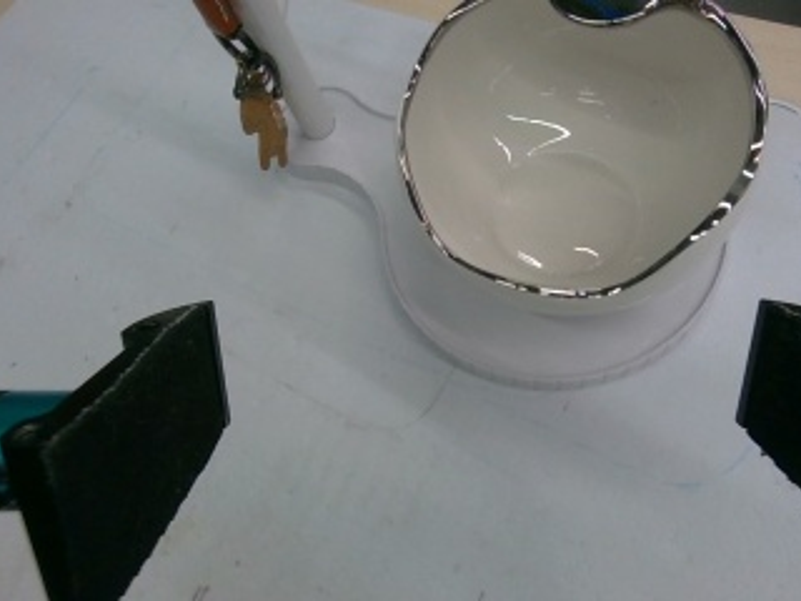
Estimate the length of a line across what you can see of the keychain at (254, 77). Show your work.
Physical span ≈ 2.2 cm
Opposite edges: (234, 85), (276, 69)
Apparent span = √((276 - 234)² + (85 - 69)²) = 45 px
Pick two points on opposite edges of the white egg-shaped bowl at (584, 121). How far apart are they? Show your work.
Physical span ≈ 12.4 cm
Opposite edges: (399, 156), (757, 156)
Apparent span = 757 - 399 = 358 px
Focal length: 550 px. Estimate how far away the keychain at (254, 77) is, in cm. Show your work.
Depth = focal length · physical span / apparent span = 550 · 2.2 / 45 = 26.9 cm
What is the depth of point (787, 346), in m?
0.083
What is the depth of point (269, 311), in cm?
29.4
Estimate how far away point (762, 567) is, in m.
0.214
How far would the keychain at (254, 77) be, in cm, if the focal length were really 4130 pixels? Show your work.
Depth = focal length · physical span / apparent span = 4130 · 2.2 / 45 = 201.9 cm
